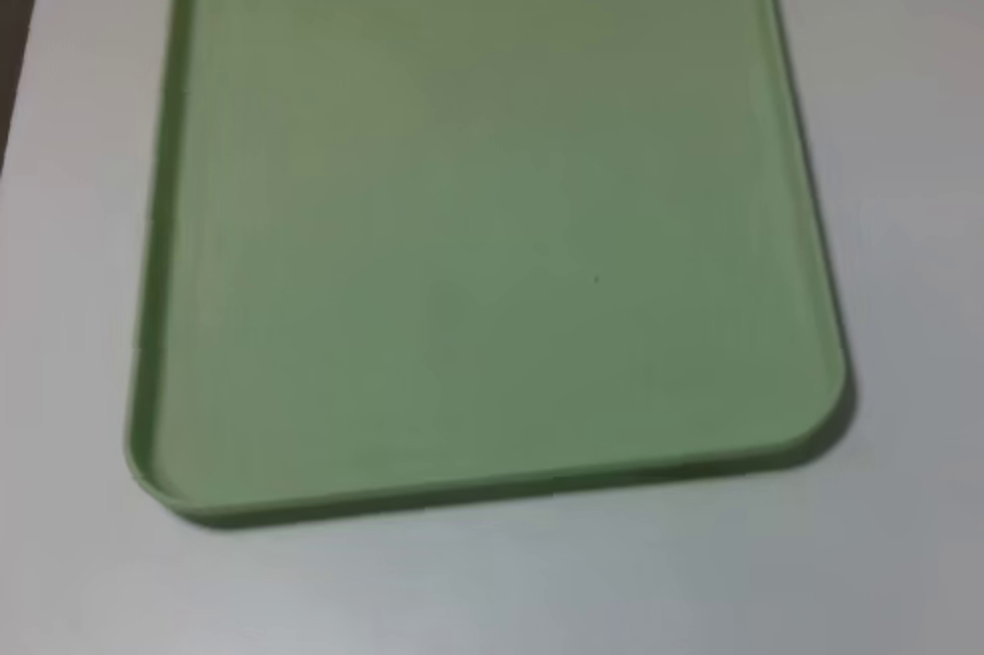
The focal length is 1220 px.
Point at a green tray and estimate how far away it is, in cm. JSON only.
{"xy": [175, 447], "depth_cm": 46.3}
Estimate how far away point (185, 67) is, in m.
0.556
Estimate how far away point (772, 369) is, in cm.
45.4
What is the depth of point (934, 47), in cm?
52.6
